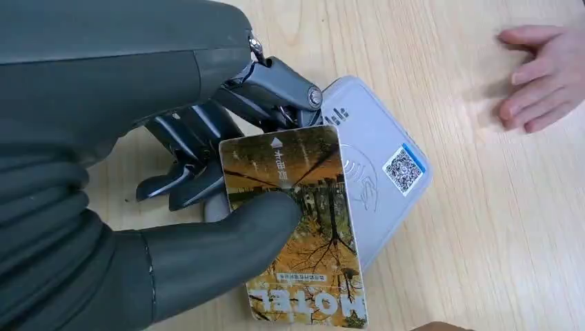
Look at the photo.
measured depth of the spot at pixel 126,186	15.0 cm
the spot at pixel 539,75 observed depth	26.1 cm
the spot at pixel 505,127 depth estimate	26.6 cm
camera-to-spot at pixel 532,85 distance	26.1 cm
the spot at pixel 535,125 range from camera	27.5 cm
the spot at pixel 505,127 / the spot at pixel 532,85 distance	4.3 cm
